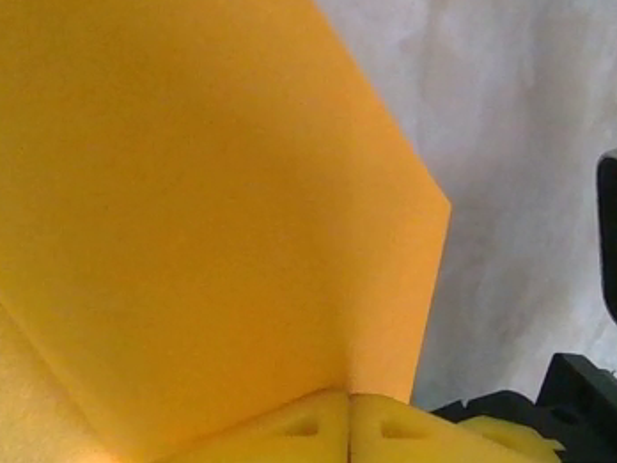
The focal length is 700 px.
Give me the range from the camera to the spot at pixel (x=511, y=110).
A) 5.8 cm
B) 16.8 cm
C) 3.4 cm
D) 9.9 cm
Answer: B
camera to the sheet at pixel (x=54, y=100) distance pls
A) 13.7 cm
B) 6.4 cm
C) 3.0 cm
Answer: B
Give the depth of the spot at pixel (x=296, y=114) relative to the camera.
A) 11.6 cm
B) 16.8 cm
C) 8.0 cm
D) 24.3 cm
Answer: C
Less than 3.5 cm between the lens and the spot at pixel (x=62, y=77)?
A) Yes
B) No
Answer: B
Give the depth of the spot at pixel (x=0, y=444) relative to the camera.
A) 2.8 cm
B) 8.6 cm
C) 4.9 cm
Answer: B
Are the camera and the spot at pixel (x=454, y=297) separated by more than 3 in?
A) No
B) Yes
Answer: B
